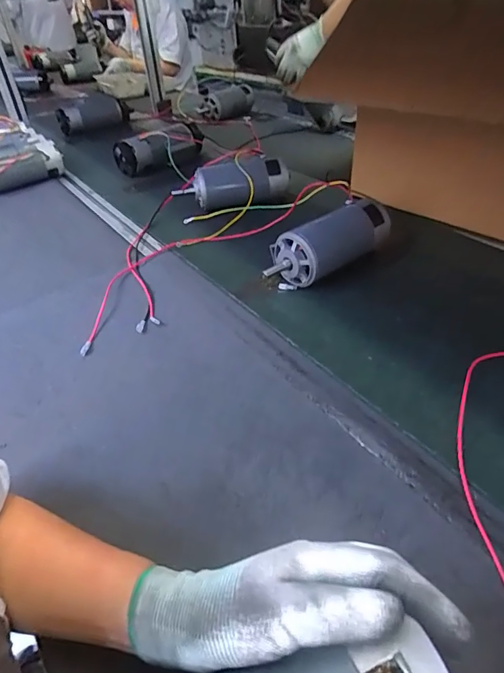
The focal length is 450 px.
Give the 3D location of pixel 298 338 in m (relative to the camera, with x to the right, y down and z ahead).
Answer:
(0.060, 0.002, 0.571)

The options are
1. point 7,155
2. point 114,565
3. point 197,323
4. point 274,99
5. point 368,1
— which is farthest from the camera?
point 274,99

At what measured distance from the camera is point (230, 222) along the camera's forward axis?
85.6 cm

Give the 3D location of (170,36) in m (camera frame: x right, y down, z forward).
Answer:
(-0.449, -1.647, 2.461)

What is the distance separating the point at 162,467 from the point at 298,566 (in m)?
0.22

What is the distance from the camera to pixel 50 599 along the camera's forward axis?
0.931 ft

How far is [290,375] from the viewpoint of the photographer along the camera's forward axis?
0.52m

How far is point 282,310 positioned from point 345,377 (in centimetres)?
15.2

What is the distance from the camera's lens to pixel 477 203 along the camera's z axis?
0.72 meters

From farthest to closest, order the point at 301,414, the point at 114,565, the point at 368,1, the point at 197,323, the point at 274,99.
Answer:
the point at 274,99 > the point at 368,1 > the point at 197,323 > the point at 301,414 > the point at 114,565

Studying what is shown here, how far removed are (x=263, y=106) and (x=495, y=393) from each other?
5.040ft

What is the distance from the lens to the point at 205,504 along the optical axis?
1.310 ft

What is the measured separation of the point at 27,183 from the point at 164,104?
2.395 feet

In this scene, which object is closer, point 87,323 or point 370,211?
point 87,323

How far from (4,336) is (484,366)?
0.62 m

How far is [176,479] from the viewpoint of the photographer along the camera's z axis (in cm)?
42.5

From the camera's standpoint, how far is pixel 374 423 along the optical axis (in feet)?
1.49

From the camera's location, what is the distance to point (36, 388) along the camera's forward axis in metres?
0.54

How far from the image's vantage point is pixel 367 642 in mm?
233

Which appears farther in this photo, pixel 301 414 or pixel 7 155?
pixel 7 155

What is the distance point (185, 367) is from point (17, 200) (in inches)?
30.93

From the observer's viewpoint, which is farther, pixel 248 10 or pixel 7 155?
pixel 248 10

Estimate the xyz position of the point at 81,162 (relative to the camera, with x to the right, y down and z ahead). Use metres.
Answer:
(-0.489, -0.499, 1.289)
